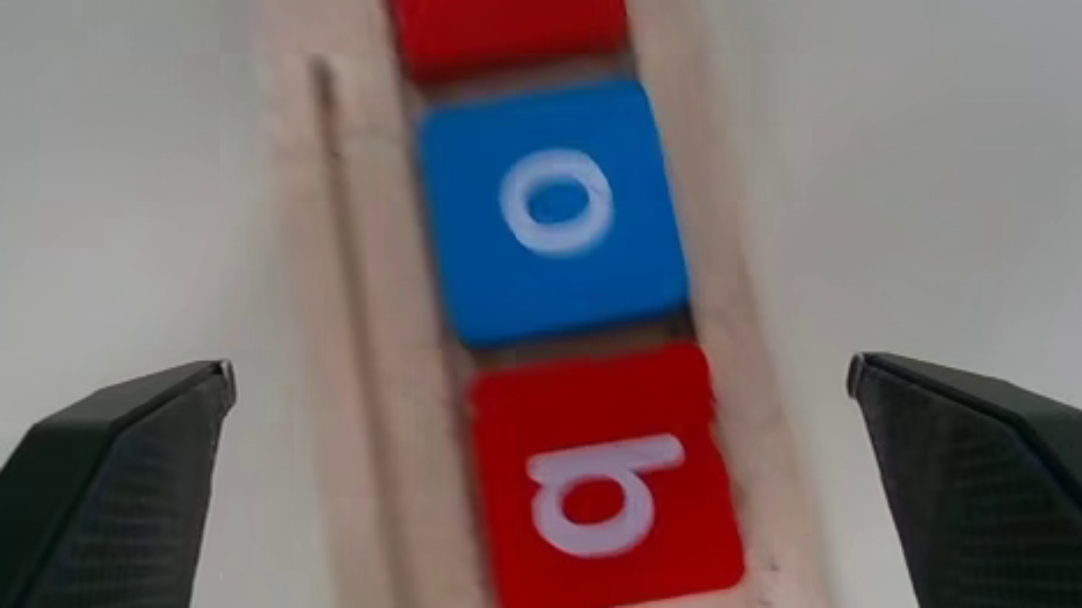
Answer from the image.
<question>As seen in the frame, should the red block at x=604, y=491 be carried up or down to reach the blue block at x=544, y=183?</question>
<answer>up</answer>
<question>In the robot's view, is the blue block at x=544, y=183 narrower than 0.6 inches? Return a boolean.</question>
<answer>false</answer>
<question>At a 2 inches opening, is the red block at x=604, y=491 narrow enough for the gripper fingers? Return a boolean.</question>
<answer>true</answer>
